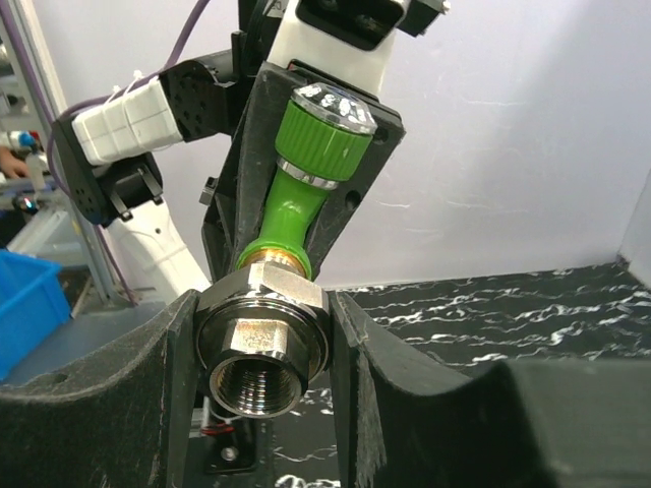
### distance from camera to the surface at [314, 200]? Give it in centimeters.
Roughly 19.2 cm.

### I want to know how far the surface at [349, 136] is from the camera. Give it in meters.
Roughly 0.175 m.

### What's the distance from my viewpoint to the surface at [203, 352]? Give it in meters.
Roughly 0.122 m.

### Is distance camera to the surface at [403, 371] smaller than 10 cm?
Yes.

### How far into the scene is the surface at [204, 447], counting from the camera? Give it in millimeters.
Roughly 573 mm.

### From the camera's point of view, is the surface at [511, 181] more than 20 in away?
Yes.

